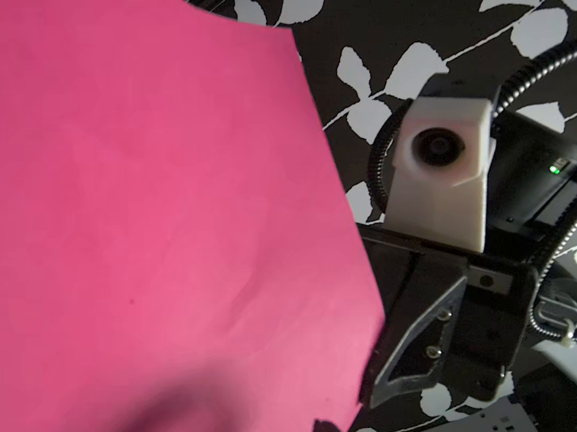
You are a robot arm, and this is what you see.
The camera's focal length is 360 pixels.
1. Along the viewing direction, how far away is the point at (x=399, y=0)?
Around 71.2 cm
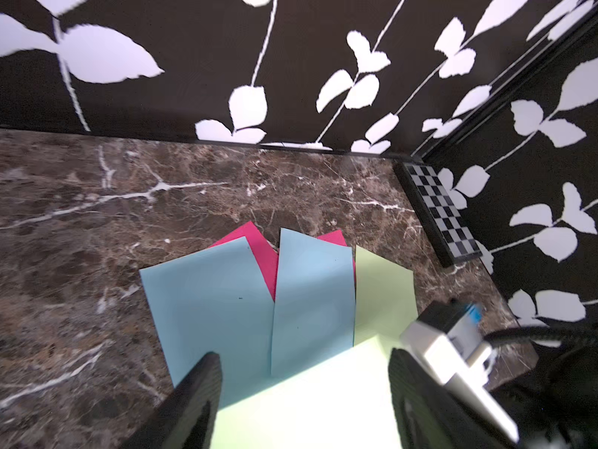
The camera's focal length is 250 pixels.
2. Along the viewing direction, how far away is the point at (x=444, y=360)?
Around 17.1 cm
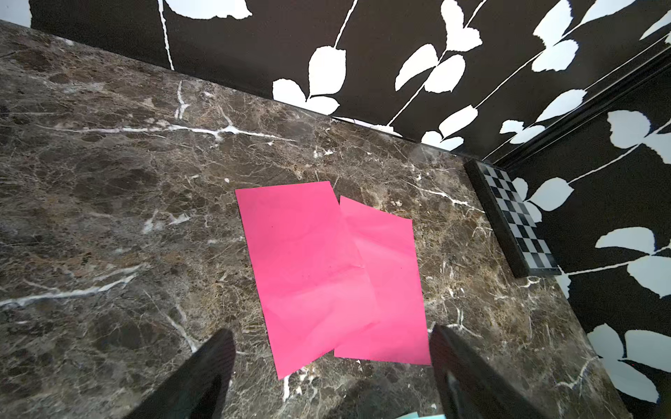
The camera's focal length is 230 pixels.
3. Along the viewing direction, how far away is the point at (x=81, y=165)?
Around 24.6 cm
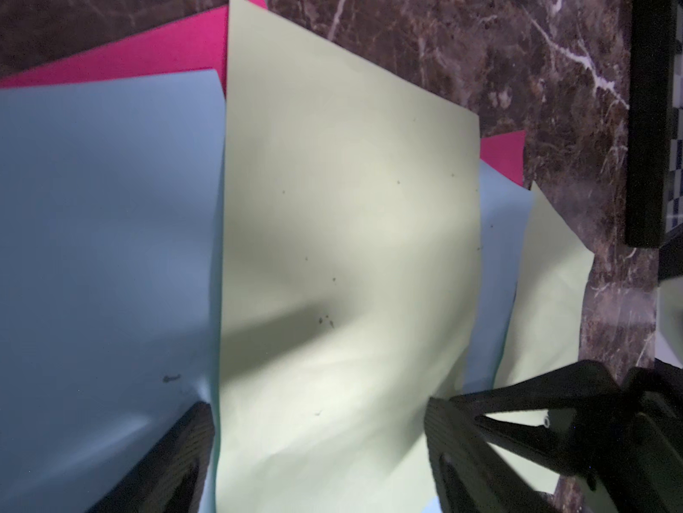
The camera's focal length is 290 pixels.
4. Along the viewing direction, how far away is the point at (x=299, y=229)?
Around 10.7 cm
